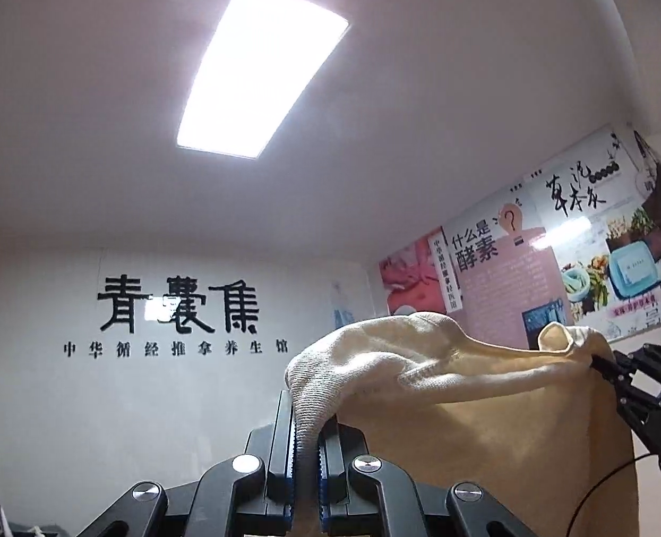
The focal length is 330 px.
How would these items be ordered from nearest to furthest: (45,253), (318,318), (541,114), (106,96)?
(106,96), (541,114), (45,253), (318,318)

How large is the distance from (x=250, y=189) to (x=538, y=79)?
46.69 inches

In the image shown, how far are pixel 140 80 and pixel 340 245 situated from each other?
1.33m

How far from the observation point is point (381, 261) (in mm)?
2041

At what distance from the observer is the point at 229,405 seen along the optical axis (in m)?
1.31

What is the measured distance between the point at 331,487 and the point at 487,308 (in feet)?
4.97

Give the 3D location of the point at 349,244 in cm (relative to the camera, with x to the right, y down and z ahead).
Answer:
(10.4, -13.5, 182.8)

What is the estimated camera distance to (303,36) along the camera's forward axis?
2.184ft

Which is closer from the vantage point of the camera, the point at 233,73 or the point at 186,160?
the point at 233,73

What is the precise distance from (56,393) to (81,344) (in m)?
0.25

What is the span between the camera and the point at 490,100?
0.92 metres

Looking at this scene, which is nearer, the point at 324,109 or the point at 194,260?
the point at 324,109

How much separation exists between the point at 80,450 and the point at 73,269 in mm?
812

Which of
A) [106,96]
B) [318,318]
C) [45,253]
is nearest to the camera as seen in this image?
[106,96]

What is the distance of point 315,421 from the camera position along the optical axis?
8.8 cm

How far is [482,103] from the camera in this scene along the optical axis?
0.94 m

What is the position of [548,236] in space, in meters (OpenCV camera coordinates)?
(0.912, -0.163, 1.148)

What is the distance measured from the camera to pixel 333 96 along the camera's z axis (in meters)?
0.92

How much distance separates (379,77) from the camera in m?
0.86

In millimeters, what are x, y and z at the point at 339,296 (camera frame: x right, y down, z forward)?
(54, 163, 1933)

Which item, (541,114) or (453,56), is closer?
(453,56)

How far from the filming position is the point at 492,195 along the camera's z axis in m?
1.40

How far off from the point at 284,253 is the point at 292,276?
5.54 inches
